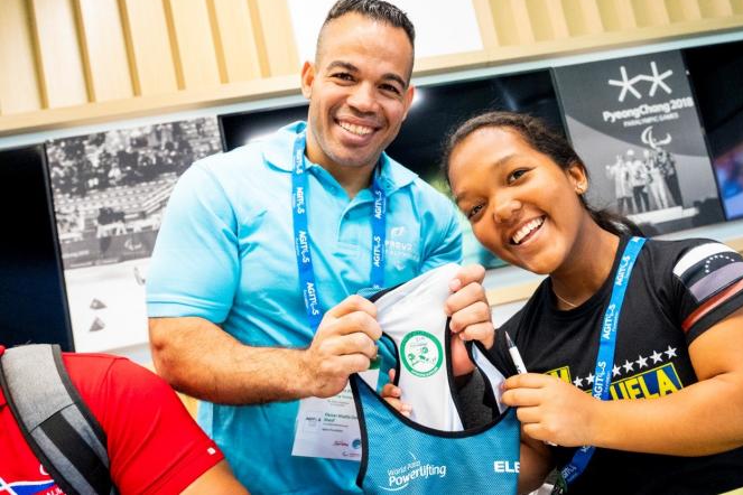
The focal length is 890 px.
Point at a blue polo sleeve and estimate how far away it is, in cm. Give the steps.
Location: (195, 251)
Opposite edges: (187, 316), (206, 159)
Apparent size = sqrt((206 - 187)^2 + (316 - 159)^2) = 158 px
Real size ≈ 23.1 cm
Distance from the camera = focal length * real size / apparent size = 890 * 23.1 / 158 = 130.1 cm
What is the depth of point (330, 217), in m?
1.371
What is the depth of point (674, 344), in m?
1.110
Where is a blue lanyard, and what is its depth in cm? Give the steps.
Location: (605, 348)
Opposite edges: (567, 485), (634, 236)
Apparent size = sqrt((634 - 567)^2 + (485 - 236)^2) = 258 px
Real size ≈ 31.6 cm
Distance from the camera = focal length * real size / apparent size = 890 * 31.6 / 258 = 109.0 cm
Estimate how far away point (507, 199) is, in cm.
113.1
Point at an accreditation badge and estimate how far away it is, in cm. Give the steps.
Location: (332, 423)
Opposite edges: (305, 456), (379, 358)
Apparent size = sqrt((379 - 305)^2 + (456 - 358)^2) = 123 px
Real size ≈ 16.0 cm
Distance from the camera = focal length * real size / apparent size = 890 * 16.0 / 123 = 115.8 cm
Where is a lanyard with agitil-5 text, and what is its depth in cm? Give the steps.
Location: (306, 236)
Opposite edges: (304, 133), (319, 324)
Apparent size = sqrt((319 - 304)^2 + (324 - 133)^2) = 192 px
Real size ≈ 28.4 cm
Distance from the camera = focal length * real size / apparent size = 890 * 28.4 / 192 = 131.6 cm
